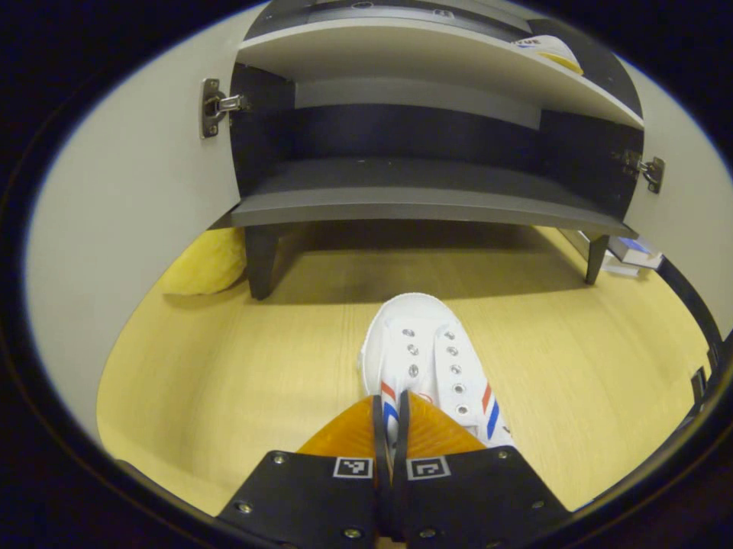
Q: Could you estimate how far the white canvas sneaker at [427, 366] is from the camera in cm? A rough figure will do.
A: 15 cm
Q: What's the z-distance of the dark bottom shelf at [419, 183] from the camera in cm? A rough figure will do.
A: 22 cm
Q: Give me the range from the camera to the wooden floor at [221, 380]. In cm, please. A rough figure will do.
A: 18 cm
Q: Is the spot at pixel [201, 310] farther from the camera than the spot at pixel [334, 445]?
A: yes
